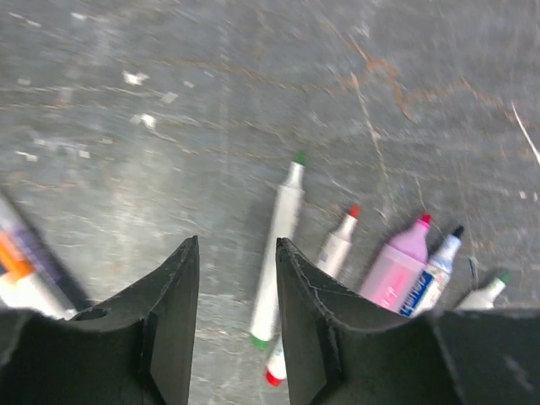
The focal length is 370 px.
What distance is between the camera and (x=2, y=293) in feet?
0.643

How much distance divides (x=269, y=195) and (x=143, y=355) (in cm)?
15.3

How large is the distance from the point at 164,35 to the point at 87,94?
5.5 centimetres

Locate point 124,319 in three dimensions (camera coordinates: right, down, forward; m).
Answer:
(-0.028, 0.022, 0.067)

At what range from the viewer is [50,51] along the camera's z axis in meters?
0.196

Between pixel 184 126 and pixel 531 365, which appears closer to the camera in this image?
pixel 531 365

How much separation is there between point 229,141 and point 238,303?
0.094m

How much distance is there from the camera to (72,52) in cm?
19.7

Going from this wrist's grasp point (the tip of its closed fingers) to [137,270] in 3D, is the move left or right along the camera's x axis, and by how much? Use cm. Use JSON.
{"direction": "left", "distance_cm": 6.4}

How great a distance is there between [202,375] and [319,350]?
0.177 metres

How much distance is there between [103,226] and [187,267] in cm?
12.1

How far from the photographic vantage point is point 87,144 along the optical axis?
20.1 centimetres

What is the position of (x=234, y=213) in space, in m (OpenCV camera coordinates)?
(-0.021, 0.006, 0.208)

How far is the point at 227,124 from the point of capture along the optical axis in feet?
0.668

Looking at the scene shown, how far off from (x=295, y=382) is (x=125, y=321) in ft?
0.162

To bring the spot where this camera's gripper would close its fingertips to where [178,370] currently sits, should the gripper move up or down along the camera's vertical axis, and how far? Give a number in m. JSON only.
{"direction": "down", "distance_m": 0.025}

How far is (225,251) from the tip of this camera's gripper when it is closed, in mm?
62

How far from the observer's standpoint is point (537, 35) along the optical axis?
0.208 meters

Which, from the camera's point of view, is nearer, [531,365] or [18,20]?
[531,365]

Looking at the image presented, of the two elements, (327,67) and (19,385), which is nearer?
(19,385)

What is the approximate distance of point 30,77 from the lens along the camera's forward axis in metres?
0.197

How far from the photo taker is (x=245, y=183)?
8.13 inches

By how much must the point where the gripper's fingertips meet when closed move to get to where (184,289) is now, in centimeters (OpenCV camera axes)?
(-1.0, 0.7, -5.1)

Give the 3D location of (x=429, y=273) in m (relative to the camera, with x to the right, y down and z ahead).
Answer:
(0.085, 0.039, 0.203)

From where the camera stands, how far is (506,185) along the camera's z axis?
21.3 cm
